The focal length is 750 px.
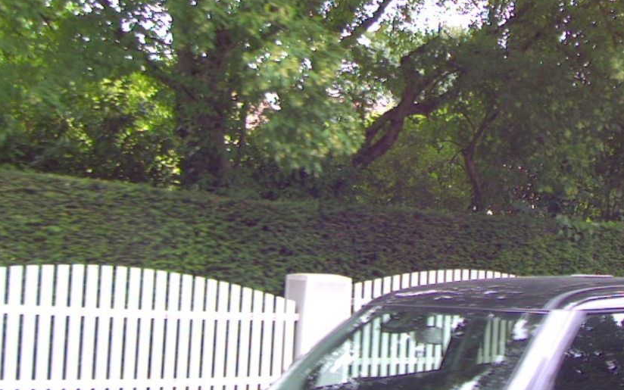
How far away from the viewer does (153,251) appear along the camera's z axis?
5896 millimetres

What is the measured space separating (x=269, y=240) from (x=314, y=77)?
1.68 meters

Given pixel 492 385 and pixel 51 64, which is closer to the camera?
pixel 492 385

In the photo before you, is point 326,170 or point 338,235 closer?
point 338,235

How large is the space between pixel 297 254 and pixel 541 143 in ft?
8.61

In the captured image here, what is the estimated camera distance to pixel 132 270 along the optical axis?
5.61 metres

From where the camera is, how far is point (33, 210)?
17.7ft

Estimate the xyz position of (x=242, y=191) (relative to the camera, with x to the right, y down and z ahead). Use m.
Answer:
(-0.71, -0.03, 7.54)

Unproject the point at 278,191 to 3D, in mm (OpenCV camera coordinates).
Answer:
(-369, -29, 7980)

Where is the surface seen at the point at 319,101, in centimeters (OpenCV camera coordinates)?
(5, -65, 553)

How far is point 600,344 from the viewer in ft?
9.95

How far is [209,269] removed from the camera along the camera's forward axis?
616cm

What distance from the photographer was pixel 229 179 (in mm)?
7683

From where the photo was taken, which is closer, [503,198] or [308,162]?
[308,162]

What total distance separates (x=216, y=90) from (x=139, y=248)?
2338 millimetres

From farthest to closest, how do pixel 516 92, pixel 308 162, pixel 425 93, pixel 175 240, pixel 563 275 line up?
pixel 425 93 > pixel 563 275 > pixel 516 92 > pixel 175 240 > pixel 308 162

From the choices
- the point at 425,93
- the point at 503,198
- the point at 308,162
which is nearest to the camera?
the point at 308,162

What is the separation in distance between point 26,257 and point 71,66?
1.55m

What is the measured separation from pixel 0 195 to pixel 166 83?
91.4 inches

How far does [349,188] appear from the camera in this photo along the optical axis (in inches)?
318

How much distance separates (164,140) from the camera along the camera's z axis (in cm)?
889

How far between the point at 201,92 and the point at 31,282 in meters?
3.12

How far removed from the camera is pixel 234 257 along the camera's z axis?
625cm
